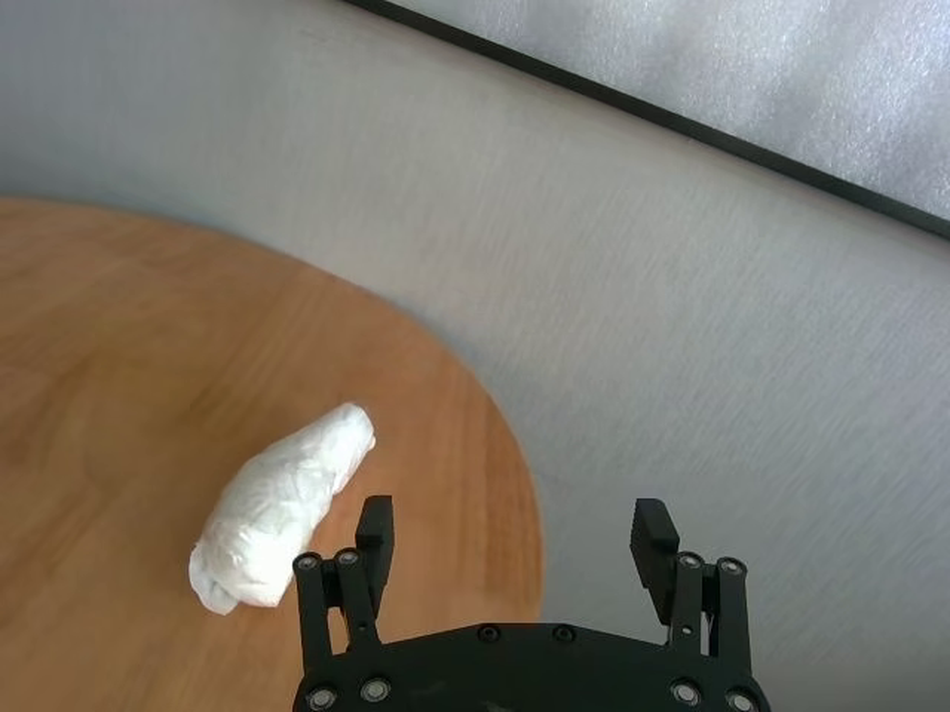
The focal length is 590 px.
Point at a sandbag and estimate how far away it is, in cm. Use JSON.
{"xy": [282, 503], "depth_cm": 26.6}
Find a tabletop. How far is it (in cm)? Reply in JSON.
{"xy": [132, 370], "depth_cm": 37.6}
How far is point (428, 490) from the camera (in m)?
0.371
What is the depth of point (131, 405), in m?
0.349
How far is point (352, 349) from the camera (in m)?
0.485
